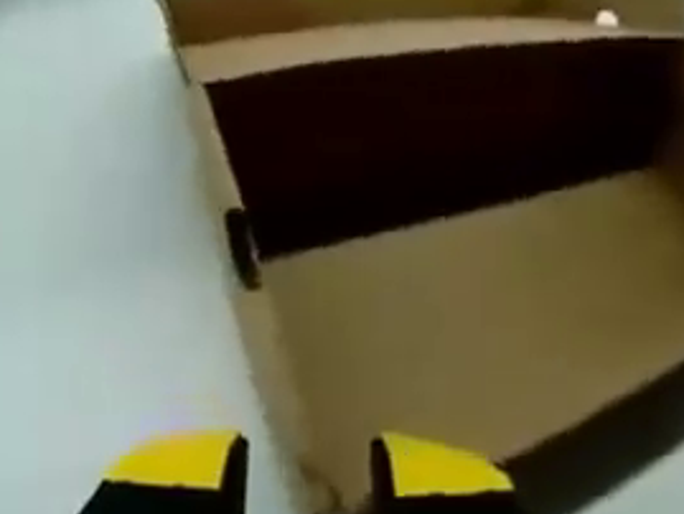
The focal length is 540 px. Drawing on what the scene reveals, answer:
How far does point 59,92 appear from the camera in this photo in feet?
0.995

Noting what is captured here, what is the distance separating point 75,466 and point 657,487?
259 millimetres

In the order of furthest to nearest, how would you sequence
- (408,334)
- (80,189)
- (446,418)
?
(80,189) > (408,334) > (446,418)

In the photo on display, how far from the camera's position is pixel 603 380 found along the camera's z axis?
235mm

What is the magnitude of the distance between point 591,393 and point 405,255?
0.114 metres

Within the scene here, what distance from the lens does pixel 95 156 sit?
0.912ft

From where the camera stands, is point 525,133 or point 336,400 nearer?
point 336,400

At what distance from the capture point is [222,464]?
0.314 feet

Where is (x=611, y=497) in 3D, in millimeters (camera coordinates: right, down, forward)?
(122, 113, 207)

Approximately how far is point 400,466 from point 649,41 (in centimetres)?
28.0

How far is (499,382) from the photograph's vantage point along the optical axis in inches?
9.07

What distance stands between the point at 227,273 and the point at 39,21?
283mm

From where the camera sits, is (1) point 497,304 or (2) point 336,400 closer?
(2) point 336,400

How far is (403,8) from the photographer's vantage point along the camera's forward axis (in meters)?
0.353

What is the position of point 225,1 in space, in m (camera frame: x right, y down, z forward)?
(-0.074, -0.161, 0.308)

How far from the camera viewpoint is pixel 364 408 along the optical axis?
8.59 inches

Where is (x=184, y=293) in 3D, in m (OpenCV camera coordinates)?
(-0.072, 0.018, 0.241)

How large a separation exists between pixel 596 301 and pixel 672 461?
0.313 feet

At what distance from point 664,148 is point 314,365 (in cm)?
26.7

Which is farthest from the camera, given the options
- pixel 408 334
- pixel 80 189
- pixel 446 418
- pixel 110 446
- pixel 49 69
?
pixel 49 69

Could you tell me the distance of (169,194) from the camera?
26.9 centimetres

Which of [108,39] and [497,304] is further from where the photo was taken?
[108,39]

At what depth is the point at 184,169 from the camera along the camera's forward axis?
0.916 ft
